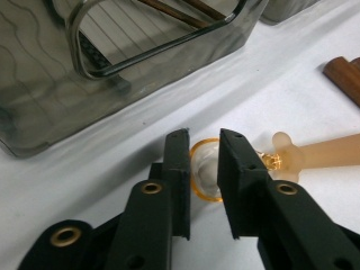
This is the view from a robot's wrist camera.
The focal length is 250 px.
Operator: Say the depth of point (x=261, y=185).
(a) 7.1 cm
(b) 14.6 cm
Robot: (a)
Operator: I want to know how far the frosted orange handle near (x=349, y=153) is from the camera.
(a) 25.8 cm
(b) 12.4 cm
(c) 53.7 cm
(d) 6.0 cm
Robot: (b)
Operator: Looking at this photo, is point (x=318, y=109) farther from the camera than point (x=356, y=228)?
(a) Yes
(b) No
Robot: (a)
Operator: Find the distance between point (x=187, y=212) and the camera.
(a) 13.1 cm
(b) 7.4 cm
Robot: (b)
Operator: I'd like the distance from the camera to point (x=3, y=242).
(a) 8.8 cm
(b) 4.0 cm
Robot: (a)
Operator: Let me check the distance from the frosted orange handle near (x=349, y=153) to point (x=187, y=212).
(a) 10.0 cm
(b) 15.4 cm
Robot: (a)
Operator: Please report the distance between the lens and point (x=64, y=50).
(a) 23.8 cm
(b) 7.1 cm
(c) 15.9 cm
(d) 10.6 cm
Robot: (b)
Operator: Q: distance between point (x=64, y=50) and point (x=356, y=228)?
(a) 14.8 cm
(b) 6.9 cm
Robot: (a)
